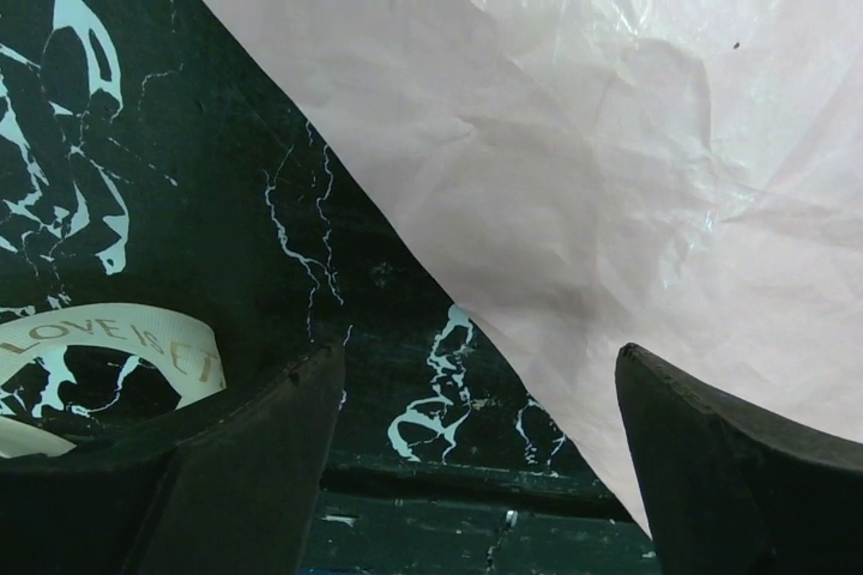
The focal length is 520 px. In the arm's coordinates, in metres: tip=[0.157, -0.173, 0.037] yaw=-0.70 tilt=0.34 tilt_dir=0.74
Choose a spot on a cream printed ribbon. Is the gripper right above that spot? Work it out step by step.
Cream printed ribbon: at (107, 342)
Going straight down, the gripper lands at: (475, 315)
Gap right in the image ≈ -0.121 m
Gap up in the image ≈ -0.007 m
Image right, in the arm's axes = (cos(yaw), sin(yaw)) = (cos(-0.70), sin(-0.70)) = (0.765, -0.644)
Image up, in the arm's axes = (-sin(yaw), cos(yaw)) = (0.644, 0.765)
Move = gap right × image right + gap up × image up = -0.121 × (0.765, -0.644) + (-0.007) × (0.644, 0.765) = (-0.097, 0.073) m
New position = tip + move = (0.157, -0.173) + (-0.097, 0.073) = (0.060, -0.100) m
Distance to move = √((-0.097)² + 0.073²) = 0.121 m
Lined up (within 0.02 m)? 0.121 ≥ 0.02, so no
